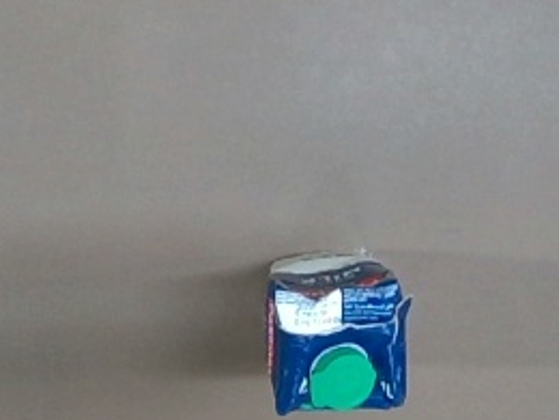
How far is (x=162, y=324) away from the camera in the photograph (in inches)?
24.78

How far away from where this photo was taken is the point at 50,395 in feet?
2.090

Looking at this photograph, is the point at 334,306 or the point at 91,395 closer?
the point at 334,306

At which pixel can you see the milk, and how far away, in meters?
(338, 345), 0.423 meters

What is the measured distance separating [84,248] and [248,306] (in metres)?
0.129

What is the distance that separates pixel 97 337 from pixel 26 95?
0.187 metres

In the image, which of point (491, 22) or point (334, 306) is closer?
point (334, 306)

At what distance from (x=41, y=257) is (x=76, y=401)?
0.112 meters

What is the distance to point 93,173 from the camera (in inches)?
24.41

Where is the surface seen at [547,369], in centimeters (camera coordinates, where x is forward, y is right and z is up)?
(62.4, 20.1, -11.9)

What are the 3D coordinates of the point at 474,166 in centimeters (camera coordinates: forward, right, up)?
(61.1, 14.4, 3.2)

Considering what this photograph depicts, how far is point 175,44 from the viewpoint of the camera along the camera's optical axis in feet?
1.997

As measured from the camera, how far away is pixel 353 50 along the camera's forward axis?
60.5cm

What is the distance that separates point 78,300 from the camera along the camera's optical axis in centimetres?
63.0

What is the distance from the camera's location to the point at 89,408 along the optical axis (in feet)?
2.091

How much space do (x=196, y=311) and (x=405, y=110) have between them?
0.215 m

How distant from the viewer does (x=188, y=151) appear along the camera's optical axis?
61.6 centimetres

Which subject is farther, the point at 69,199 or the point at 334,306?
the point at 69,199
